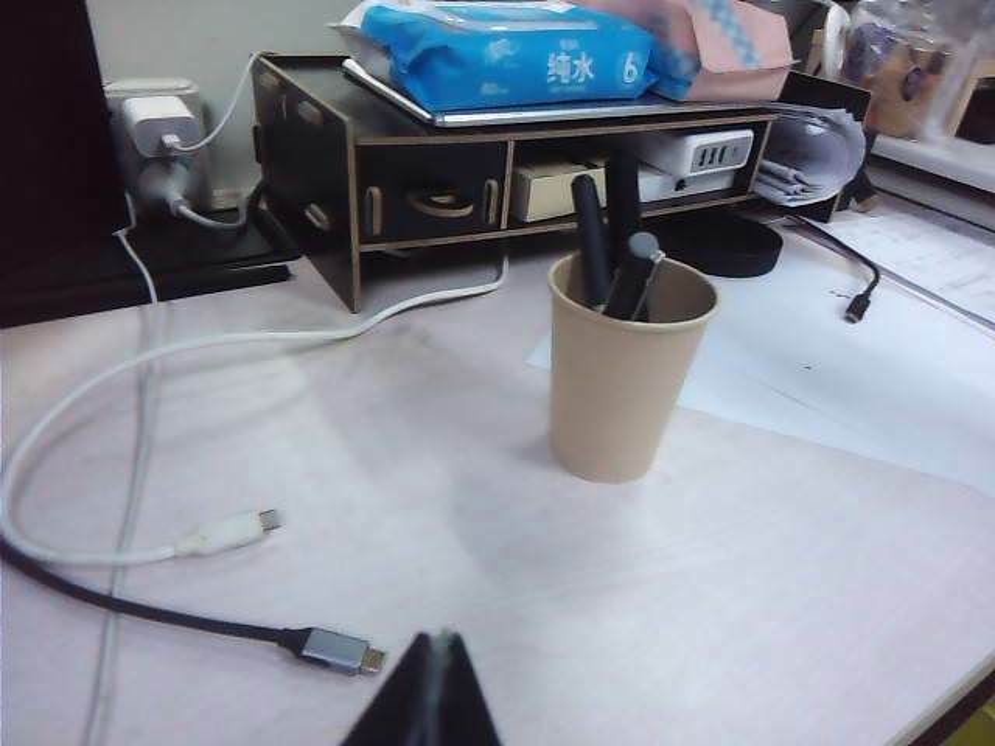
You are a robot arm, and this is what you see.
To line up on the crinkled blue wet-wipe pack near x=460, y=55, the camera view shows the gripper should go up.
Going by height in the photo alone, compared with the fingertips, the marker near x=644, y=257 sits higher.
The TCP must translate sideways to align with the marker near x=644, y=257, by 5.5 centimetres right.
